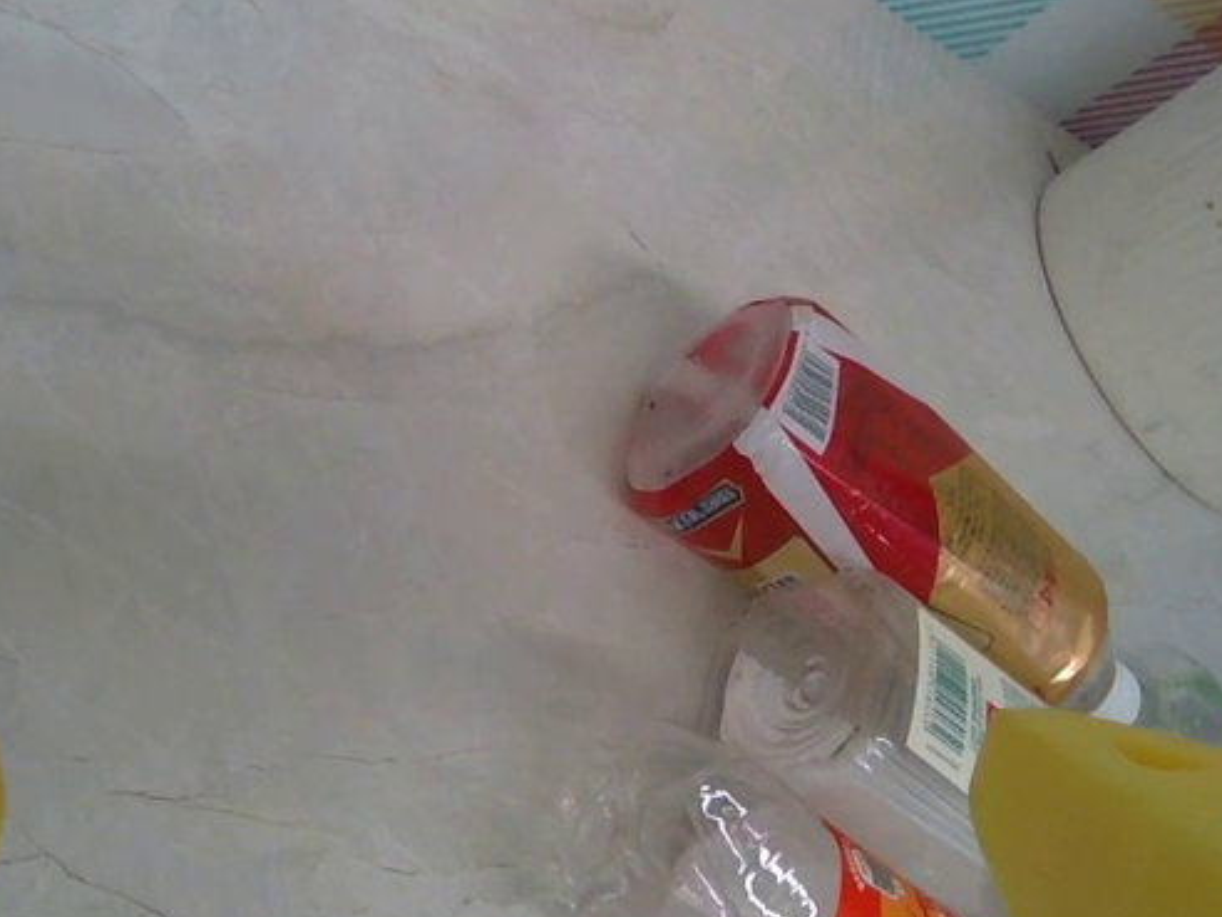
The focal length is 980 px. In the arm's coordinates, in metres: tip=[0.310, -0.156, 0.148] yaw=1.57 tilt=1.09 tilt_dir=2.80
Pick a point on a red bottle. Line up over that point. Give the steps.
Red bottle: at (865, 503)
Where the gripper would land: (121, 867)
Error right in the picture ~ 0.158 m
Error up in the picture ~ 0.087 m
Picture right, in the arm's axes = (cos(yaw), sin(yaw)) = (cos(1.57), sin(1.57)) = (0.001, 1.000)
Picture up, in the arm's axes = (-sin(yaw), cos(yaw)) = (-1.000, 0.001)
Move = error right * picture right + error up * picture up = 0.158 * (0.001, 1.000) + 0.087 * (-1.000, 0.001) = (-0.087, 0.158) m
Goal = tip + move = (0.310, -0.156) + (-0.087, 0.158) = (0.223, 0.002) m
Distance to move = sqrt((-0.087)**2 + 0.158**2) = 0.180 m
Lined up already (within 0.02 m)? 0.180 >= 0.02, so no
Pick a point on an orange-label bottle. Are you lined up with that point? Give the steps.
Orange-label bottle: at (815, 900)
Where the gripper would land: (121, 867)
Error right in the picture ~ 0.126 m
Error up in the picture ~ -0.006 m
Picture right, in the arm's axes = (cos(yaw), sin(yaw)) = (cos(1.57), sin(1.57)) = (0.001, 1.000)
Picture up, in the arm's axes = (-sin(yaw), cos(yaw)) = (-1.000, 0.001)
Move = error right * picture right + error up * picture up = 0.126 * (0.001, 1.000) + (-0.006) * (-1.000, 0.001) = (0.006, 0.126) m
Goal = tip + move = (0.310, -0.156) + (0.006, 0.126) = (0.316, -0.030) m
Distance to move = sqrt(0.006**2 + 0.126**2) = 0.126 m
Lined up (within 0.02 m)? 0.126 >= 0.02, so no
